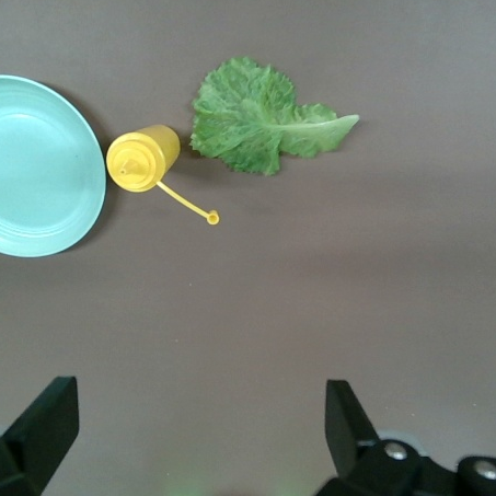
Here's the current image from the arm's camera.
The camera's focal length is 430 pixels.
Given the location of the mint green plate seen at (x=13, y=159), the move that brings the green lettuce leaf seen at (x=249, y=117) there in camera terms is 26cm left, 4cm down and 3cm forward.
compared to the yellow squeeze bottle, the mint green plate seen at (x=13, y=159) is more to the left in this shot.
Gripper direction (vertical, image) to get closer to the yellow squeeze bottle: up.
